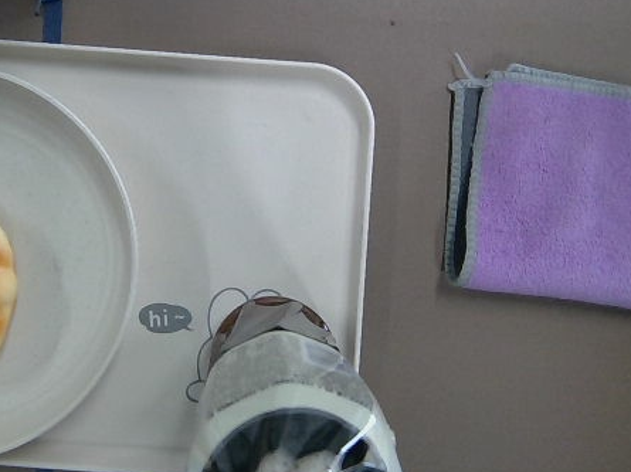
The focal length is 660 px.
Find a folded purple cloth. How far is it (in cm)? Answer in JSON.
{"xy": [577, 187], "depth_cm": 34.9}
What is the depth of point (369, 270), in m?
0.36
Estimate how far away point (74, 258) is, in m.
0.35
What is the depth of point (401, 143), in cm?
35.9
